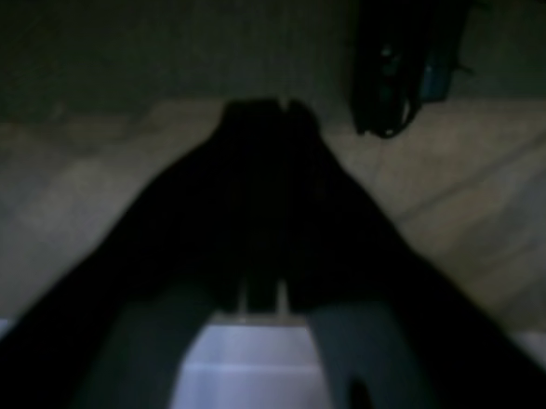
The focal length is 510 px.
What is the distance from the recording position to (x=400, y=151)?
2.461 ft

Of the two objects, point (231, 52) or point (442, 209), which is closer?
point (231, 52)

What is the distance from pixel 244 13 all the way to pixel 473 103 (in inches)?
13.36

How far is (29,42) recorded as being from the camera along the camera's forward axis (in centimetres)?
59.9

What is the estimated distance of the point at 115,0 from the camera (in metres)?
0.55

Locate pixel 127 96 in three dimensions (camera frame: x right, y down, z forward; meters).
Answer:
(-0.190, -0.142, 0.647)

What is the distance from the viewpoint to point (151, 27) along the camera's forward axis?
22.60 inches

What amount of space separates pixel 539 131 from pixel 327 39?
0.35 metres

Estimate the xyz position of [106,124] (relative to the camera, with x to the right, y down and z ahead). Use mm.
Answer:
(-230, -112, 682)

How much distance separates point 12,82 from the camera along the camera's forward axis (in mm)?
643

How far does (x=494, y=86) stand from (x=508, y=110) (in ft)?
0.15

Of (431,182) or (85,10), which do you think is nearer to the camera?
(85,10)

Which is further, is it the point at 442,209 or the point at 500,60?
the point at 442,209

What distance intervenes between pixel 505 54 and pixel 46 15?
561 mm

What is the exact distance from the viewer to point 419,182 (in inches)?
31.16

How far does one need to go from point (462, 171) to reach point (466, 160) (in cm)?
2.2

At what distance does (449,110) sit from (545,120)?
130 mm

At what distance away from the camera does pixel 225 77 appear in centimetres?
61.8

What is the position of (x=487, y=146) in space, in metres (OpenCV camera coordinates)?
(0.308, -0.085, 0.732)

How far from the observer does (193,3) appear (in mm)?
550

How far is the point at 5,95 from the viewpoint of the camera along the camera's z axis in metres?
0.66
